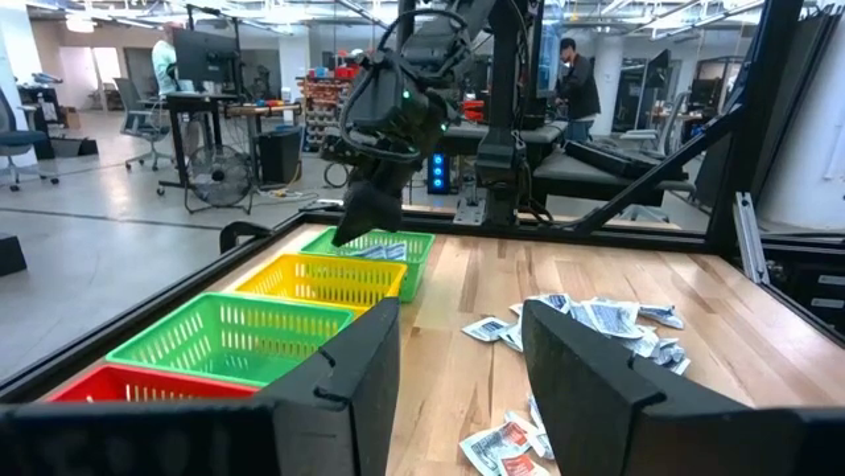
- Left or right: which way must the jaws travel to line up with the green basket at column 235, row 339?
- Left.
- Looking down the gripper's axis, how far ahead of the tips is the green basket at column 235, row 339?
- About 250 millimetres.
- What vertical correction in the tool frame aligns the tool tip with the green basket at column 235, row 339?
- Down by 169 millimetres.
